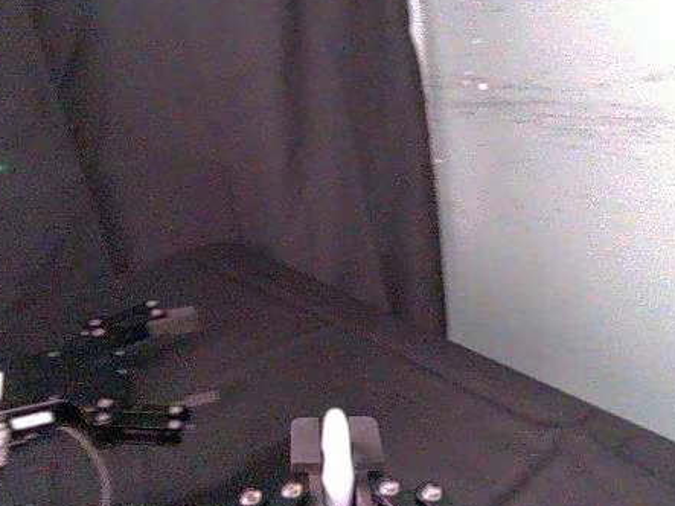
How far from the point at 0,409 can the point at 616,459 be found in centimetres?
39.6

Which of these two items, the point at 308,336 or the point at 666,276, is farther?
the point at 666,276

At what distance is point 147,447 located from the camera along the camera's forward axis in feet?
1.64

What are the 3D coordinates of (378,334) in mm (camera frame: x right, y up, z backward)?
(40, -80, -610)

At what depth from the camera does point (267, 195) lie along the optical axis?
2.981 feet

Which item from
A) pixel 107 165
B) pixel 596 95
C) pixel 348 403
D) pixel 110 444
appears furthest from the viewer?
pixel 107 165

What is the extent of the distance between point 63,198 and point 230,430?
43.5 cm

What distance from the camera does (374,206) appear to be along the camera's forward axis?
939mm

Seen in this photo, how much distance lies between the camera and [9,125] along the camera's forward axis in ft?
2.29

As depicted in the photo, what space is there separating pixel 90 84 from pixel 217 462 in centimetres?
51.8

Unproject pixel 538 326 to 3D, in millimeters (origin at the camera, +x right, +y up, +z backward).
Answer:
(287, -104, -891)

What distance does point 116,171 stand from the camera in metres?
0.80

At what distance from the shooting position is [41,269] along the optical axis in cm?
77.9

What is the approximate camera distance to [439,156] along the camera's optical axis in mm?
920

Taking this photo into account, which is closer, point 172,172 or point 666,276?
point 666,276

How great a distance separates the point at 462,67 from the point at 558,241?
0.27 meters

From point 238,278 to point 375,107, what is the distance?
12.66 inches

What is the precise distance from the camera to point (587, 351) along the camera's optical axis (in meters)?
0.84

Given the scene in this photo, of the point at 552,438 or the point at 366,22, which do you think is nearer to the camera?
the point at 552,438

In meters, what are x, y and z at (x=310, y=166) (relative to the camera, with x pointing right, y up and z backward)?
(-0.042, 0.131, -0.902)

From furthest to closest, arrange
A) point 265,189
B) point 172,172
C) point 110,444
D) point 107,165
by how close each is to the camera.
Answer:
point 265,189 → point 172,172 → point 107,165 → point 110,444

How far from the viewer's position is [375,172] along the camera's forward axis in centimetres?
91.6

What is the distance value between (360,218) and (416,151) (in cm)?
14.0
